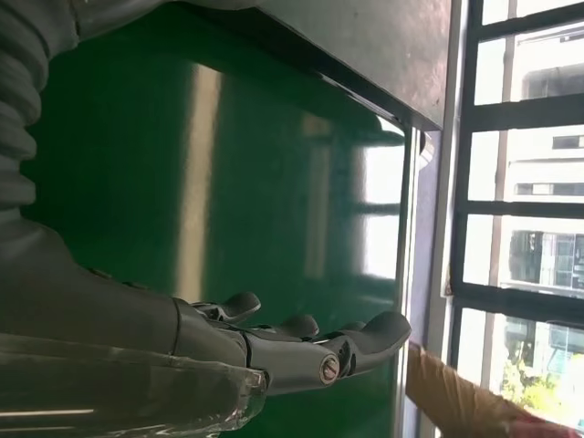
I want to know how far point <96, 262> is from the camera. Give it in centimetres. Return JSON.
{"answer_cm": 31.9}
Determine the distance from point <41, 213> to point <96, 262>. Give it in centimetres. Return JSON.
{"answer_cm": 5.4}
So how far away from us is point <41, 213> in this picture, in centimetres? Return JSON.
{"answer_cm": 28.8}
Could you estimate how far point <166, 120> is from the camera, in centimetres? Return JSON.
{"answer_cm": 35.9}
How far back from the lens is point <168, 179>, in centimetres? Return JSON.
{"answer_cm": 36.4}
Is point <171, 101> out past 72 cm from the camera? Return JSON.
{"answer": false}
